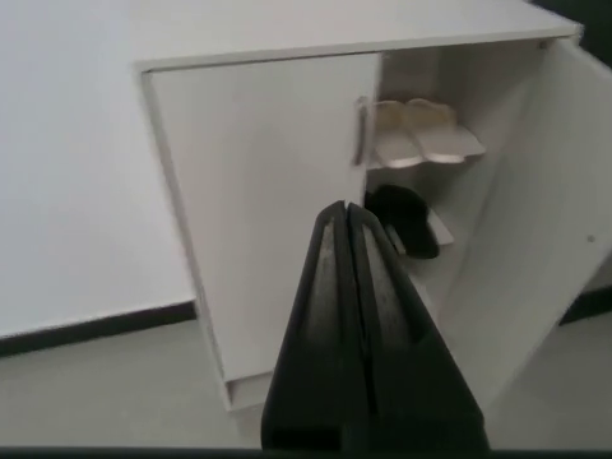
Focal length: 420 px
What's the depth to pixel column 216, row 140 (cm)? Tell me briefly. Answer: The distance between the lens and pixel column 216, row 140 is 42.3 centimeters.
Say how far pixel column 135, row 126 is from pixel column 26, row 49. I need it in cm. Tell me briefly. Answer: As the crow flies, pixel column 135, row 126 to pixel column 26, row 49 is 16.5 centimeters.
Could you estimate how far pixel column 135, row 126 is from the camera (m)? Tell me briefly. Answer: The estimated depth of pixel column 135, row 126 from the camera is 0.661 meters.
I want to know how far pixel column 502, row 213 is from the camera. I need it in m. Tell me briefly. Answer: The distance from the camera to pixel column 502, row 213 is 0.641 meters.
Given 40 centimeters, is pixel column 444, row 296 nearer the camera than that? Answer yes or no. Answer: no
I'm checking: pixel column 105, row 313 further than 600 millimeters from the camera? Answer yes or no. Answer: yes
